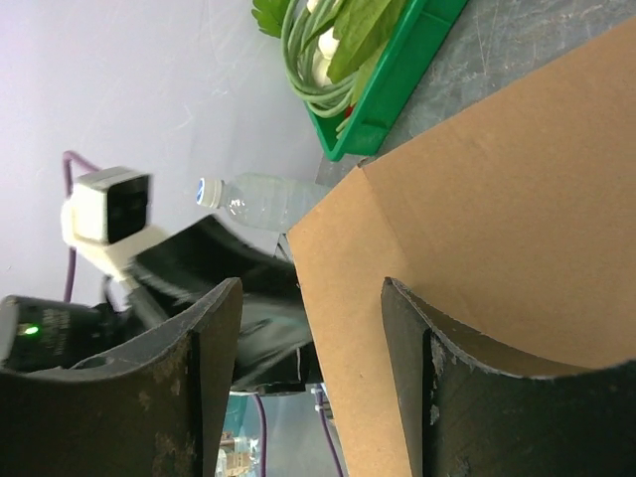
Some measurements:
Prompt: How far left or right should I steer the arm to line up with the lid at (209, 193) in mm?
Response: Left by 110 mm.

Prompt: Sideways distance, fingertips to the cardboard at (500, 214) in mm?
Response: Right by 74 mm.

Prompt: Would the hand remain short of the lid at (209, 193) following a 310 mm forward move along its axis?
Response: No.

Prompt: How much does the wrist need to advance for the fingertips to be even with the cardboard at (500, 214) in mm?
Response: 21 mm.

